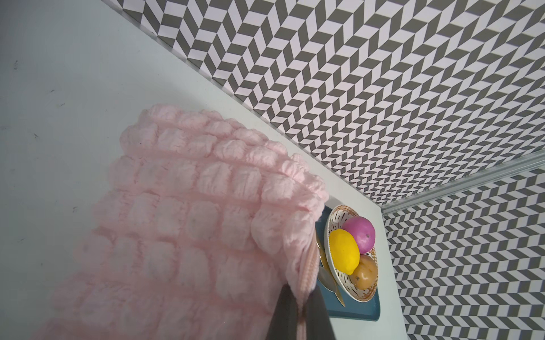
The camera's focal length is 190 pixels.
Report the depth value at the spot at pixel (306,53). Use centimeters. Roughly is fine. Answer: 34 centimeters.
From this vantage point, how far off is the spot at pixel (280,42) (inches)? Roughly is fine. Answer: 13 inches.
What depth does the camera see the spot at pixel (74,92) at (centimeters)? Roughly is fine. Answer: 23 centimeters.
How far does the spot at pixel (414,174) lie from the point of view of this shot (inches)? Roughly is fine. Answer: 24 inches.
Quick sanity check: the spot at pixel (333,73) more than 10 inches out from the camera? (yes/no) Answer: Yes.
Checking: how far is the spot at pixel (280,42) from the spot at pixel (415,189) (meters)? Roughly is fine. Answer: 0.63 meters.
